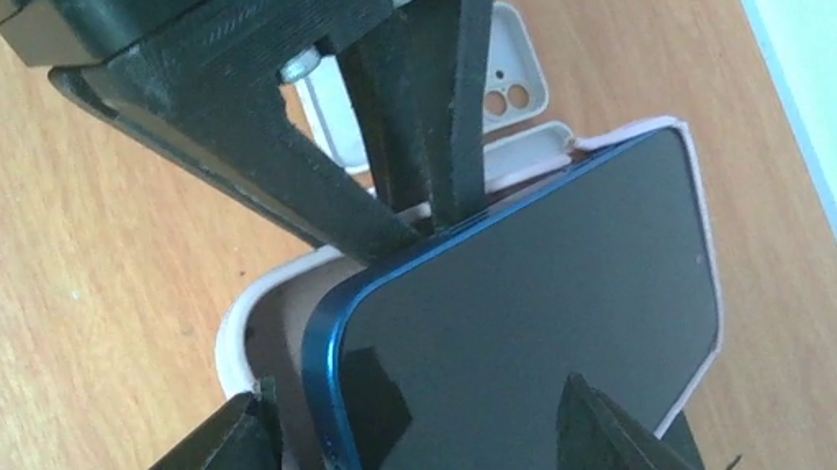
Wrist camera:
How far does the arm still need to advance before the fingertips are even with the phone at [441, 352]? 0.012 m
